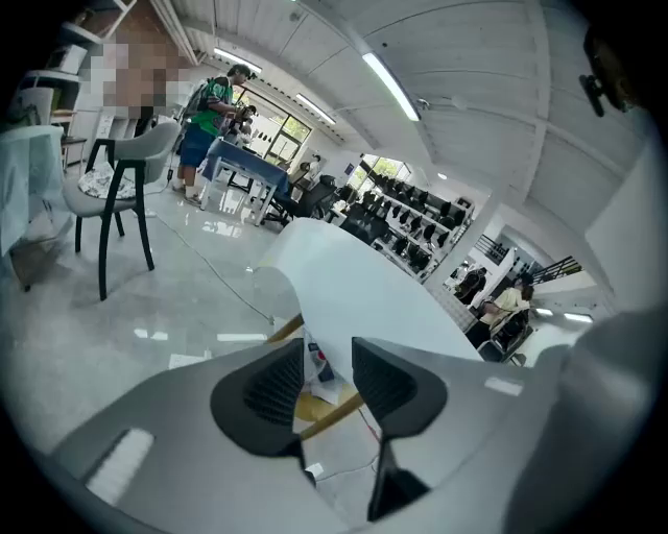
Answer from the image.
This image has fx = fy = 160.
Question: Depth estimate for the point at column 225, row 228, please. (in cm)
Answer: Around 145.0 cm

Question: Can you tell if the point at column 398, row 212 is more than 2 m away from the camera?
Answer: Yes

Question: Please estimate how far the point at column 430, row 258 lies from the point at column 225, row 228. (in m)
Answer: Around 2.674 m

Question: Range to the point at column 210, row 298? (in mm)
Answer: Around 764 mm

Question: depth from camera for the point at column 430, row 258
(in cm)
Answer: Around 209.7 cm

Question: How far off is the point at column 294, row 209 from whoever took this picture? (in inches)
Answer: Around 81.9 in

